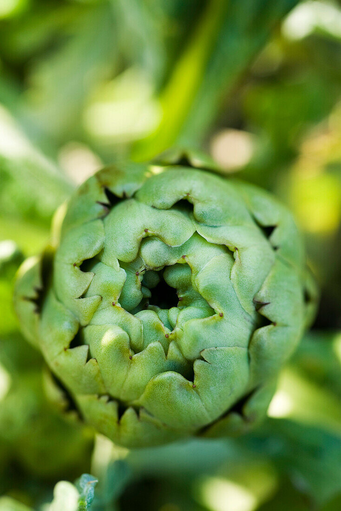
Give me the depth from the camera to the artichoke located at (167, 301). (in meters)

0.28

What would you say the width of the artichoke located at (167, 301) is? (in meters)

0.10

